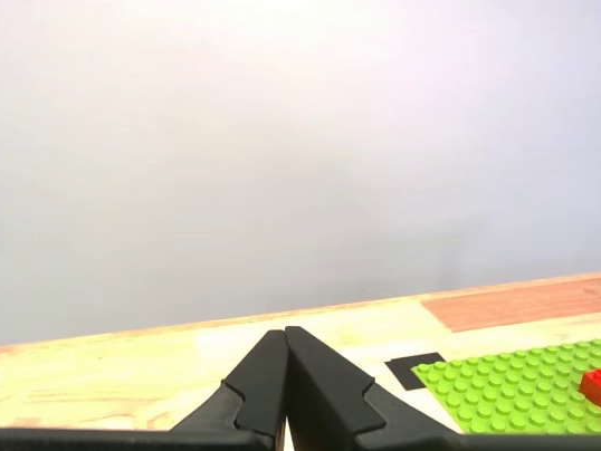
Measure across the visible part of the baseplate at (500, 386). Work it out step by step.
True size ≈ 12.2 cm
Endpoints: (427, 386), (578, 386)
Size in pixels = 578 - 427 = 151 px
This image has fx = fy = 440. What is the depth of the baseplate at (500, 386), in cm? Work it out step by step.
Depth = focal length · true size / size in pixels = 440 · 12.2 / 151 = 35.5 cm
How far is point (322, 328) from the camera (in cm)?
48.4
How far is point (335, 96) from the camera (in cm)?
95.0
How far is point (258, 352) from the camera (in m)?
0.088
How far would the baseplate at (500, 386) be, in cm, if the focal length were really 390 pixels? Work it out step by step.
Depth = focal length · true size / size in pixels = 390 · 12.2 / 151 = 31.5 cm
